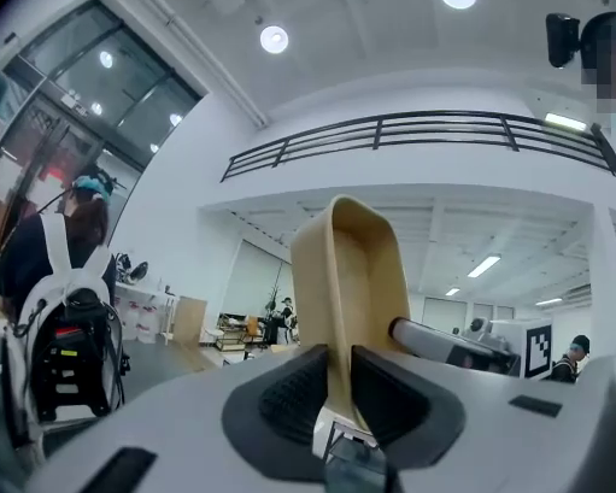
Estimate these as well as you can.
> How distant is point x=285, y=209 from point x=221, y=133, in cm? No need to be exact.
237 centimeters
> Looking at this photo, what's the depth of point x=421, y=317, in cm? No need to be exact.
400 centimeters
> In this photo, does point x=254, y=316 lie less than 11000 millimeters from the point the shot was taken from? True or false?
True
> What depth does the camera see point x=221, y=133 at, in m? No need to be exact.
3.46 meters
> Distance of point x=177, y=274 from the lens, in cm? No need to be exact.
300 centimeters
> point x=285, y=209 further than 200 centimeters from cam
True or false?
True
